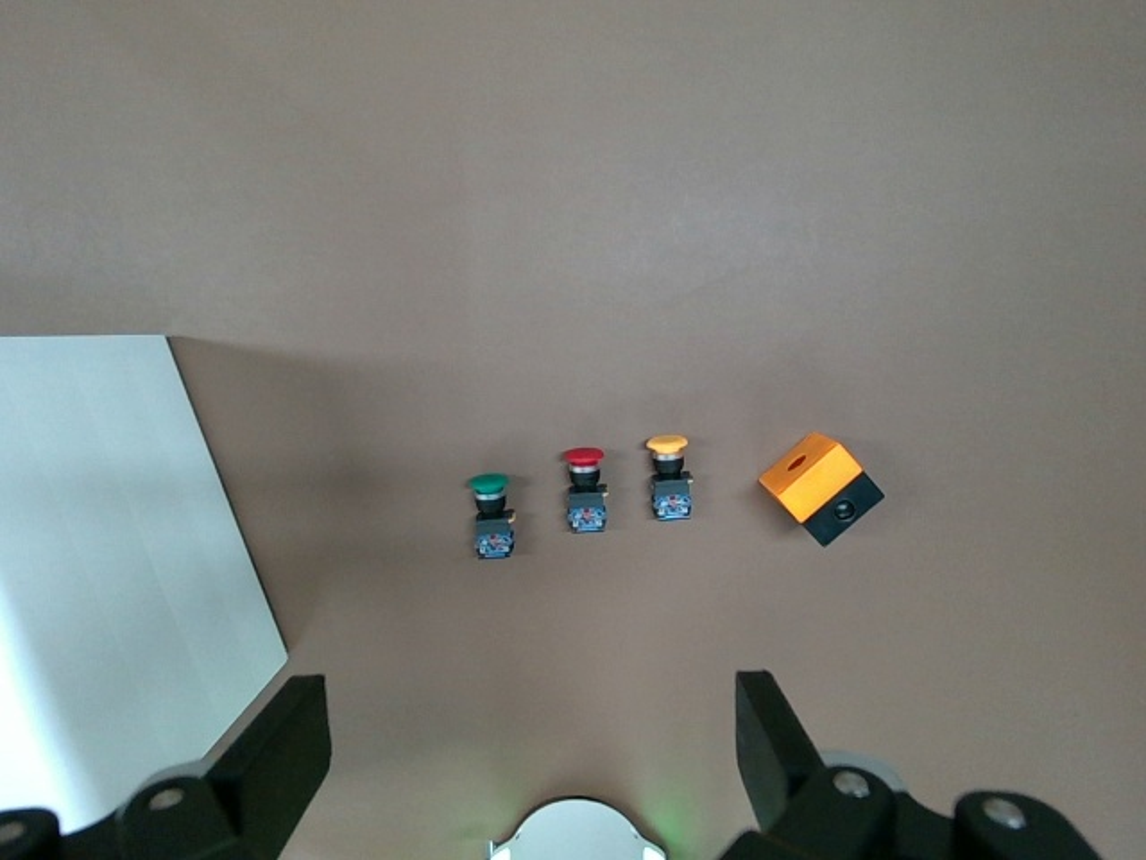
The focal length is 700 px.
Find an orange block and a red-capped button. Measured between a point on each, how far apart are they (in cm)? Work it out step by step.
Orange block: at (817, 466), depth ≈ 60.0 cm
Red-capped button: at (579, 455), depth ≈ 65.3 cm
Difference in the image plane ≈ 20.6 cm
Depth difference = 65.3 - 60.0 = 5.3 cm
Distance = √(difference in the image plane² + depth difference²) = √(20.6² + 5.3²) = 21.3 cm
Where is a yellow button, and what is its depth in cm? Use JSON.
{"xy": [663, 443], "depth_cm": 64.9}
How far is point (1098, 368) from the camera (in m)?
0.653
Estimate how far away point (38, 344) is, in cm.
50.5
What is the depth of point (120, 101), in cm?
63.7
